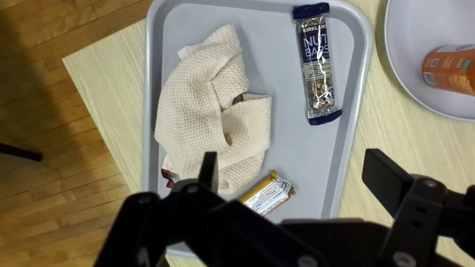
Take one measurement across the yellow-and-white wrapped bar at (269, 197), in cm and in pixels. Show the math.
Physical size: about 4.4 cm
Endpoints: (258, 183), (277, 207)
Size in the image = sqrt((277 - 258)^2 + (207 - 183)^2) = 31 px
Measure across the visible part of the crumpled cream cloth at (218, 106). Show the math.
Physical size: about 15.6 cm
Endpoints: (163, 85), (270, 126)
Size in the image = sqrt((270 - 163)^2 + (126 - 85)^2) = 115 px
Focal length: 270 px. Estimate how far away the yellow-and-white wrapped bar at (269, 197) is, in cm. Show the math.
Distance from the camera = focal length * physical size / size in the image = 270 * 4.4 / 31 = 38.3 cm
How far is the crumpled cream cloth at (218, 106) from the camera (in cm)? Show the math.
Distance from the camera = focal length * physical size / size in the image = 270 * 15.6 / 115 = 36.6 cm
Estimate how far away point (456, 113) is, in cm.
36.6
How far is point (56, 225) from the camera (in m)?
1.378
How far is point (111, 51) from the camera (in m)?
0.401
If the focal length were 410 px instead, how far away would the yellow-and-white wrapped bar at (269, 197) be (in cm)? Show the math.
Distance from the camera = focal length * physical size / size in the image = 410 * 4.4 / 31 = 58.2 cm
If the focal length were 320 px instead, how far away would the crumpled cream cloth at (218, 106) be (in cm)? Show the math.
Distance from the camera = focal length * physical size / size in the image = 320 * 15.6 / 115 = 43.4 cm
